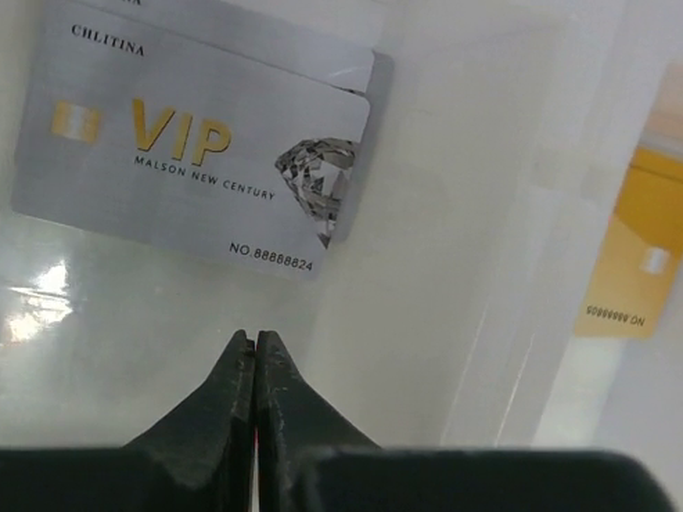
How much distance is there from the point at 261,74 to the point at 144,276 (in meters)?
0.065

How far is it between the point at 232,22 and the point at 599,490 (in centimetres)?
14.1

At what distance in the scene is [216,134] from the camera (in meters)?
0.157

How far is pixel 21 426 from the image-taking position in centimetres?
16.5

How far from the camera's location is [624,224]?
0.205 metres

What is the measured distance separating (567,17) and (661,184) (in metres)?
0.116

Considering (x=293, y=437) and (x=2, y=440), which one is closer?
(x=293, y=437)

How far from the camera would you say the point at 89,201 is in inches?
5.97

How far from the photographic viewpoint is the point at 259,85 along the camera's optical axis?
0.514 ft

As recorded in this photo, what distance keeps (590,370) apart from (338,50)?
5.50 inches

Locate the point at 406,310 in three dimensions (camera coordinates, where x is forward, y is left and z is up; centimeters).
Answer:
(15.2, -1.5, -1.4)

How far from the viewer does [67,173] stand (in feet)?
0.484

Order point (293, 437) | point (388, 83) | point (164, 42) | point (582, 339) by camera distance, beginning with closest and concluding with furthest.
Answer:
point (293, 437) → point (164, 42) → point (388, 83) → point (582, 339)

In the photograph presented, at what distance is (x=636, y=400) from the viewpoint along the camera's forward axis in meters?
0.206

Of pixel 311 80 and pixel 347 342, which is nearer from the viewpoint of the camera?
pixel 311 80

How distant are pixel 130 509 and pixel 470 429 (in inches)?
3.96

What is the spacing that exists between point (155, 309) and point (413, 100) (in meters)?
0.093

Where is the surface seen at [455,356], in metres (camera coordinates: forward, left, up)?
(0.118, -0.021, -0.019)

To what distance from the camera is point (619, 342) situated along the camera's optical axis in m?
0.218

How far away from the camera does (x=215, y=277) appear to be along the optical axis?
17.4cm

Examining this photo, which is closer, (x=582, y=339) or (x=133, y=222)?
(x=133, y=222)

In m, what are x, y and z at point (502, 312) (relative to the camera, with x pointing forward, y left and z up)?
(0.118, -0.030, -0.011)

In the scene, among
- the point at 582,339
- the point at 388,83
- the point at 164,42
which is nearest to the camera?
the point at 164,42
